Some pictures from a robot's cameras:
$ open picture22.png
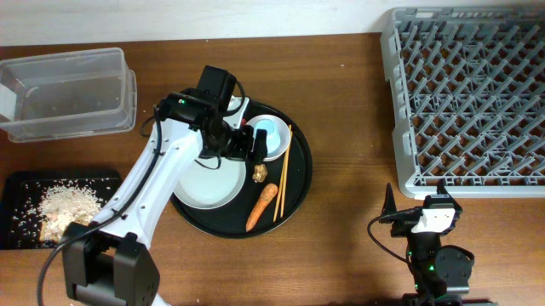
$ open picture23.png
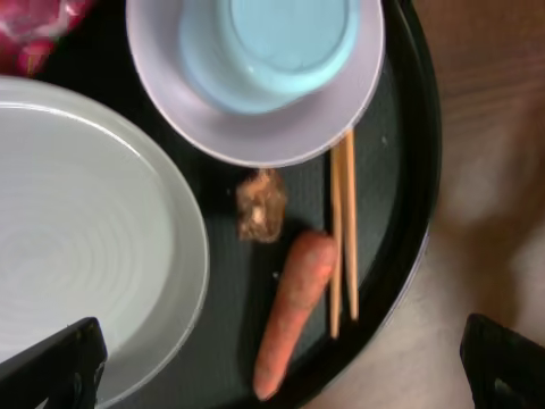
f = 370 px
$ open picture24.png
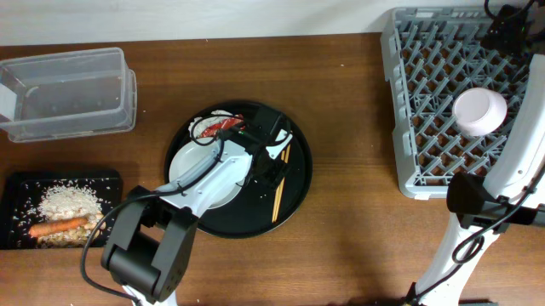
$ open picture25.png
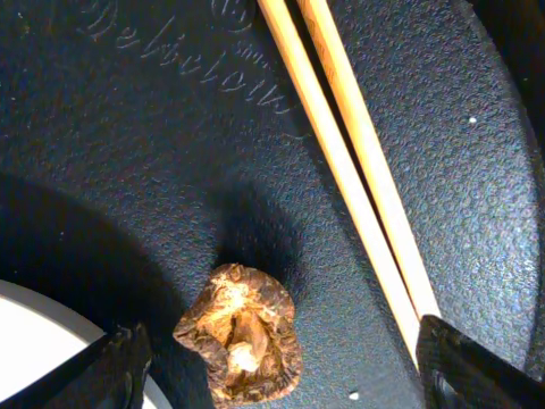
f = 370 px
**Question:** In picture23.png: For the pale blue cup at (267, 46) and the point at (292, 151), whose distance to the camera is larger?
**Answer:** the point at (292, 151)

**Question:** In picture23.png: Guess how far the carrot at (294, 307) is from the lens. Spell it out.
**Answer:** two hundred thirty-one millimetres

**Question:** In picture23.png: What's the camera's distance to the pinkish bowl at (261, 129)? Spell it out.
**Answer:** two hundred six millimetres

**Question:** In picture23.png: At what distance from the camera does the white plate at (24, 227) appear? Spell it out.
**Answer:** two hundred one millimetres

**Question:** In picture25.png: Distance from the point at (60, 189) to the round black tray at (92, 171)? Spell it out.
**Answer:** thirteen millimetres

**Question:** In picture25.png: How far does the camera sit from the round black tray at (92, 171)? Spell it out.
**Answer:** one hundred twenty-four millimetres

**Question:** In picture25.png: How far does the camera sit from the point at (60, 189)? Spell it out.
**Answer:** one hundred twenty-five millimetres

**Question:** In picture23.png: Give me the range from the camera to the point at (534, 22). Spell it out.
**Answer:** two hundred sixty-five millimetres

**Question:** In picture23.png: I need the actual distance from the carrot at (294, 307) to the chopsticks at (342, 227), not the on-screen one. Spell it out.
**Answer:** sixty-two millimetres

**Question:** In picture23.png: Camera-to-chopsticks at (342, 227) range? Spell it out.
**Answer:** two hundred fifty-one millimetres

